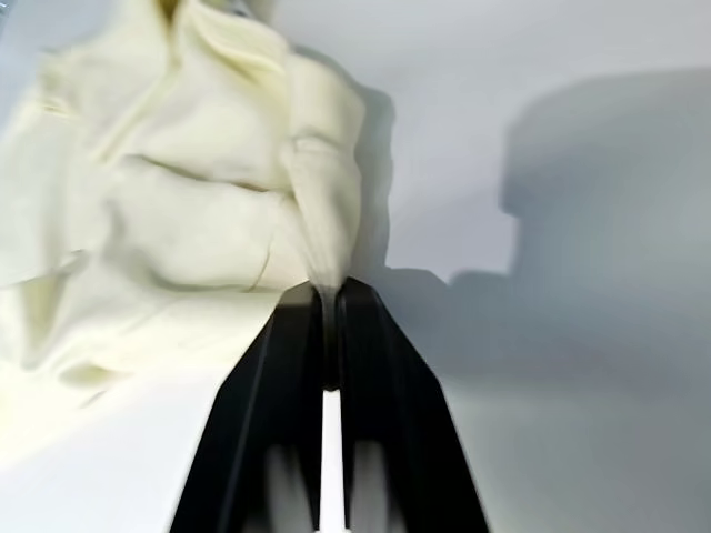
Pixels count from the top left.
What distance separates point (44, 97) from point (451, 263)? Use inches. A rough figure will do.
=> Approx. 12 inches
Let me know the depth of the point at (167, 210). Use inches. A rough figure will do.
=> Approx. 5 inches
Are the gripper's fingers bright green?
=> No, the fingers are black.
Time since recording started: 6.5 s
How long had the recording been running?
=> 6.5 seconds
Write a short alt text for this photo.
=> A black gripper pinches a fold of cream-colored fabric above a pale surface.
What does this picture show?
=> It shows a close view of two black gripper fingers holding part of a crumpled, pale cloth item, with soft shadows on the light surface to the right.
